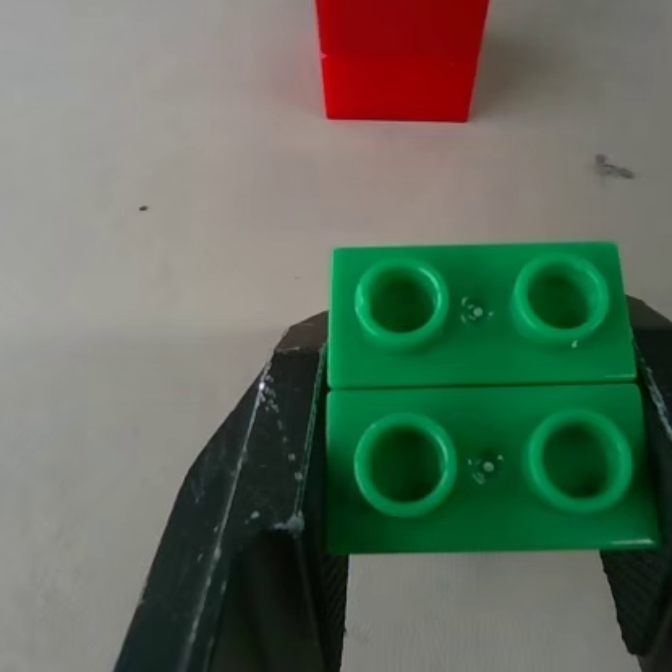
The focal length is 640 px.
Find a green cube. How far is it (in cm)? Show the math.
Position in the image: (530, 311)
Endpoints: (331, 319), (626, 312)
Apparent size = √((626 - 331)² + (319 - 312)²) = 295 px
True size ≈ 3.3 cm
Depth = focal length × true size / apparent size = 640 × 3.3 / 295 = 7.2 cm
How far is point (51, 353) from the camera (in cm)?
11.8
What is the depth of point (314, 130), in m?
0.139
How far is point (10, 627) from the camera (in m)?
0.102
